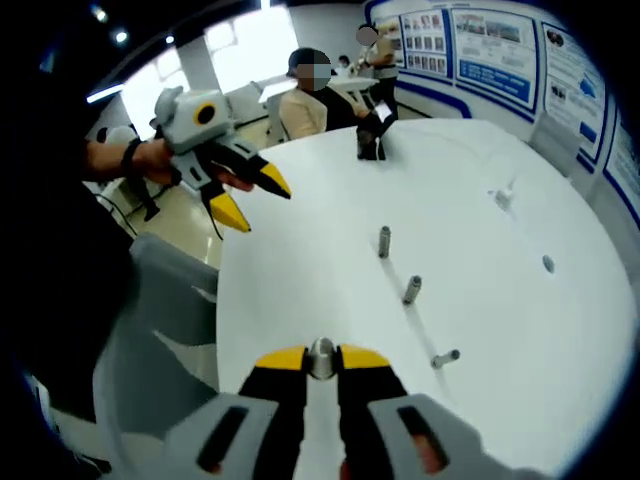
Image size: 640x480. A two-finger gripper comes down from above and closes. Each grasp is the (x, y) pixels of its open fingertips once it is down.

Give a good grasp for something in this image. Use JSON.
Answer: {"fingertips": [[371, 243], [396, 245]]}

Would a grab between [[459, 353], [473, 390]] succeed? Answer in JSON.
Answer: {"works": false, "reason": "slips"}

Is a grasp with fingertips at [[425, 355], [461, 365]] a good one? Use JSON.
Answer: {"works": true}

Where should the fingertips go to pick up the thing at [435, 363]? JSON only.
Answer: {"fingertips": [[440, 346], [448, 372]]}

